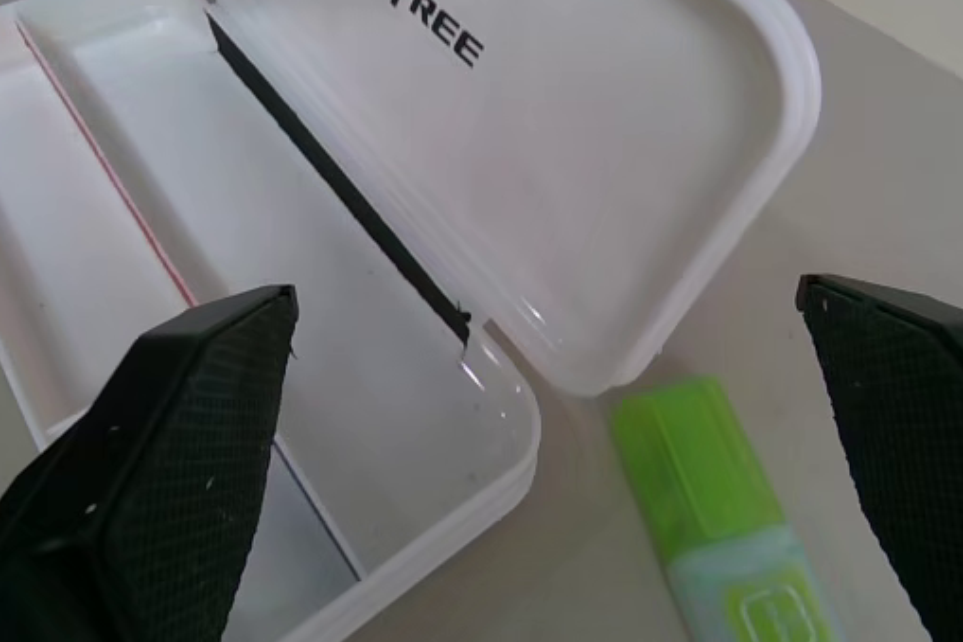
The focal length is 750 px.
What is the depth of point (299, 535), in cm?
15.3
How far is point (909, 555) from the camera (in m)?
0.076
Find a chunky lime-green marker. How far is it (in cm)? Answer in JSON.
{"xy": [763, 631], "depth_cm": 13.8}
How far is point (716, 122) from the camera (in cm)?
11.7
